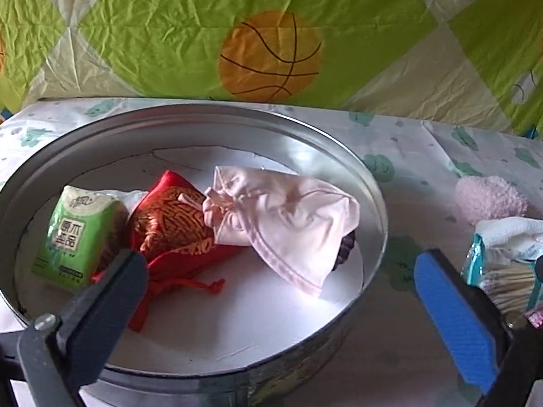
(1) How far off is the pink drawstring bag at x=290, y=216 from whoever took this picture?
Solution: around 20.1 cm
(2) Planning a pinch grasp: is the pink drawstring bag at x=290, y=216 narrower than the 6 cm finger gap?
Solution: nope
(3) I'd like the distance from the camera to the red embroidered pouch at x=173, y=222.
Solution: around 19.5 cm
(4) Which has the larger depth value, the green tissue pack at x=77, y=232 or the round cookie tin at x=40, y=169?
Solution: the round cookie tin
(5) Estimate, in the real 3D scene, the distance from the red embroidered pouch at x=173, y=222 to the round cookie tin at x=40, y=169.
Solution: around 13.8 cm
